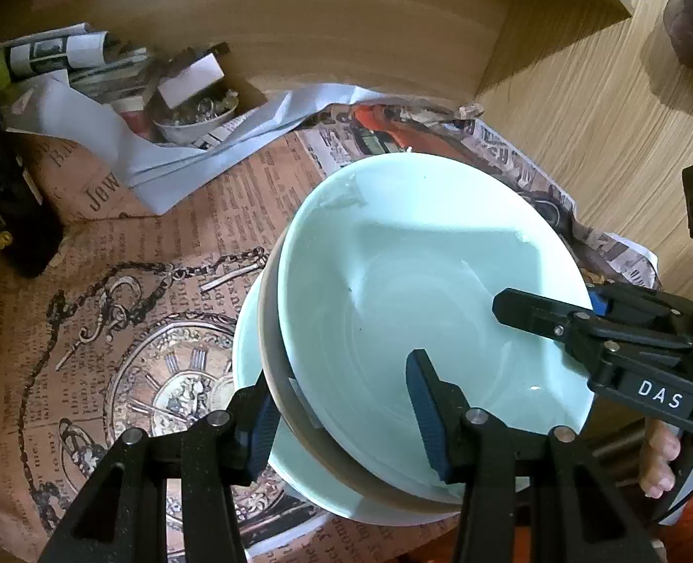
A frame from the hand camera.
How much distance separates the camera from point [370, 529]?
131 mm, roughly.
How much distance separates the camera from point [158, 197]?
240 mm, roughly.
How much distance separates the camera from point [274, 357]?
88 mm, roughly.
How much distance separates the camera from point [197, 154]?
272 mm, roughly.
